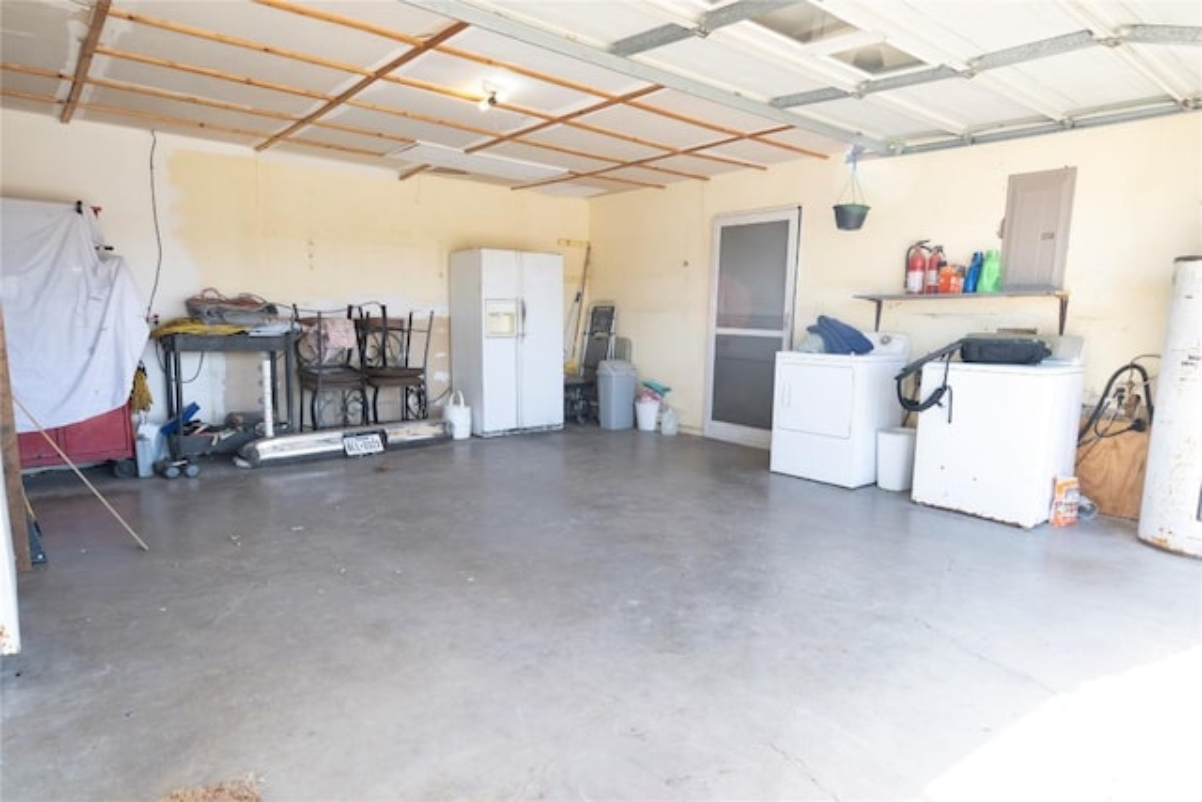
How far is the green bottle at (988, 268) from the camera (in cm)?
474.6
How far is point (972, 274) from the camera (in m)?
4.832
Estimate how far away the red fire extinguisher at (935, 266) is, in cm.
507.8
